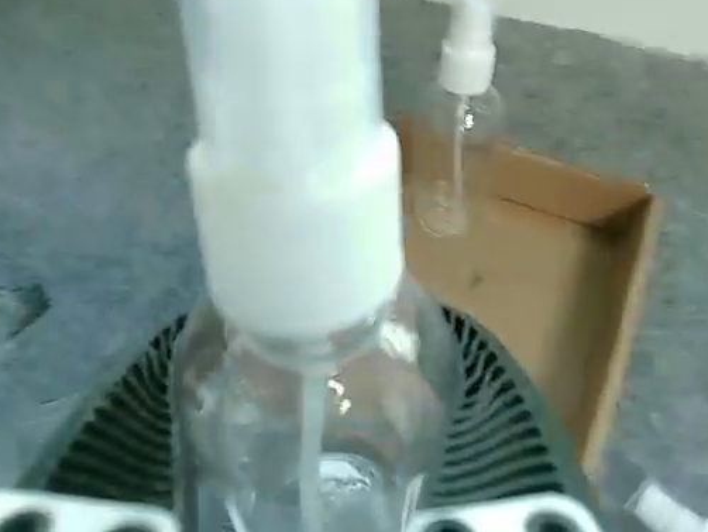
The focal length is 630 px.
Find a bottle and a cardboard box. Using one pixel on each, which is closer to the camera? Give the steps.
Bottle: pixel (459, 126), depth: about 29.1 cm
Cardboard box: pixel (549, 267), depth: about 33.5 cm
Comparison: 29.1 < 33.5
Closer: bottle
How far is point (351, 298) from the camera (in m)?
0.088
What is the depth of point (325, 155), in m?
0.079
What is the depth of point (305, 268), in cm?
8.4
